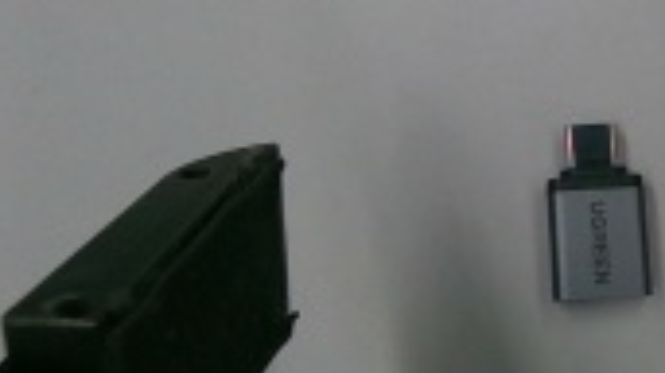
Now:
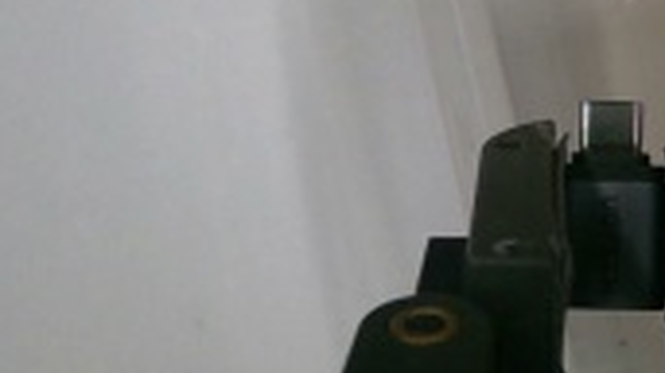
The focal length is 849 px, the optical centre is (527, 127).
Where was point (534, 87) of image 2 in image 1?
out of view
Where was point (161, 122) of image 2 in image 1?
out of view
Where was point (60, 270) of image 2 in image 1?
out of view
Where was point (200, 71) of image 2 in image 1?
out of view
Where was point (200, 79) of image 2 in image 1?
out of view
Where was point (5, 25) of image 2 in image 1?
out of view
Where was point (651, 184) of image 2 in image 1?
on the gripper
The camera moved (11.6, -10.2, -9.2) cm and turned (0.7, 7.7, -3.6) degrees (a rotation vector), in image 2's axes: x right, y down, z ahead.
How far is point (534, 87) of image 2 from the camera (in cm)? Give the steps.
In image 1: out of view, so can't triangulate
Depth ≈ 26.6 cm
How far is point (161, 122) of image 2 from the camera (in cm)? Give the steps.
In image 1: out of view, so can't triangulate
Depth ≈ 25.0 cm
